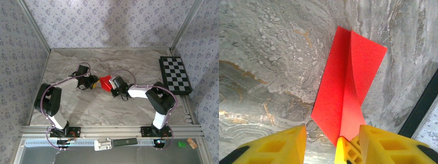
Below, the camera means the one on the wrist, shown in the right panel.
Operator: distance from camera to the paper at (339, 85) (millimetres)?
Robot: 162mm
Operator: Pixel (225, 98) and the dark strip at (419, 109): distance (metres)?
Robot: 0.59m
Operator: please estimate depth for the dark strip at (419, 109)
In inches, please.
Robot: 20in
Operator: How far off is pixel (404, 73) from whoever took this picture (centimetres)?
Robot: 29cm
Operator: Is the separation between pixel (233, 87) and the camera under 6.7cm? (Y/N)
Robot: N
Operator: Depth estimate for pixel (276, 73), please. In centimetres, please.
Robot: 11cm
